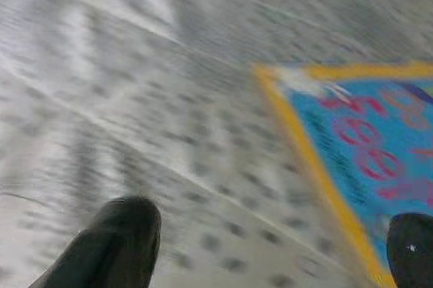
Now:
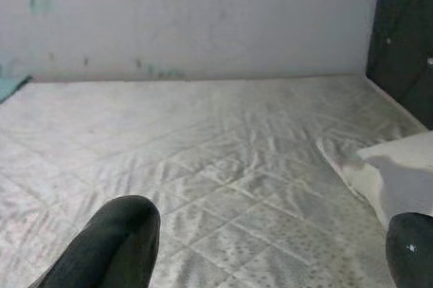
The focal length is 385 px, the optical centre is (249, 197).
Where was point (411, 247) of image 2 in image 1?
on the gripper
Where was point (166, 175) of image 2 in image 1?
out of view
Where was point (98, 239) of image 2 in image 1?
on the gripper
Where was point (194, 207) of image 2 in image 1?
out of view
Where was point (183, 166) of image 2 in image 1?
out of view
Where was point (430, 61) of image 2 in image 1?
out of view
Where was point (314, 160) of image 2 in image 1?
out of view
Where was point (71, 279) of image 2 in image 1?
on the gripper
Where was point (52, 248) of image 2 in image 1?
out of view
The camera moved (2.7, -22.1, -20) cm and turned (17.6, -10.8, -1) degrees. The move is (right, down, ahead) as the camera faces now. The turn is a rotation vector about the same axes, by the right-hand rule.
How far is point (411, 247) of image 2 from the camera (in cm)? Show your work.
Match in image 1: it moves with the camera, so can't triangulate
Estimated depth ~ 9.2 cm
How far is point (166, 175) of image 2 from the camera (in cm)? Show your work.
Match in image 1: out of view, so can't triangulate
Estimated depth ~ 86.0 cm
